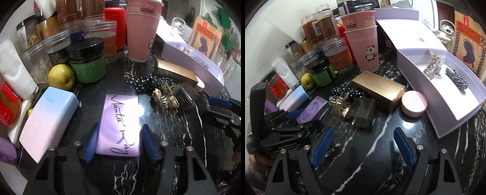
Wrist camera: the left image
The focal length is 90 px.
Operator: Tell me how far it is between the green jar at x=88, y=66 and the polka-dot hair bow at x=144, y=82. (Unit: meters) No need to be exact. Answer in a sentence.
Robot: Taking depth into account, the green jar at x=88, y=66 and the polka-dot hair bow at x=144, y=82 are 0.10 m apart.
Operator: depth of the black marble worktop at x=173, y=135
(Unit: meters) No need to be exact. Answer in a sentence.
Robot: Along the camera's viewing axis, the black marble worktop at x=173, y=135 is 0.12 m out.
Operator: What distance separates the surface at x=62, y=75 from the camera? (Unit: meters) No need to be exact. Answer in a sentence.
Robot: Measured from the camera, the surface at x=62, y=75 is 0.13 m away.
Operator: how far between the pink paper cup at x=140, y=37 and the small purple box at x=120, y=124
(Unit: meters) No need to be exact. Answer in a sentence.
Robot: As the crow flies, the pink paper cup at x=140, y=37 to the small purple box at x=120, y=124 is 0.19 m.
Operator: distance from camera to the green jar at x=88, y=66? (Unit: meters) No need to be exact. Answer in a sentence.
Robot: From the lens, the green jar at x=88, y=66 is about 0.14 m away.
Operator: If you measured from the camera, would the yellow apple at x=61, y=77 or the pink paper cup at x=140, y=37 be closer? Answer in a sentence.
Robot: Of the yellow apple at x=61, y=77 and the pink paper cup at x=140, y=37, the lower depth value goes to the yellow apple.
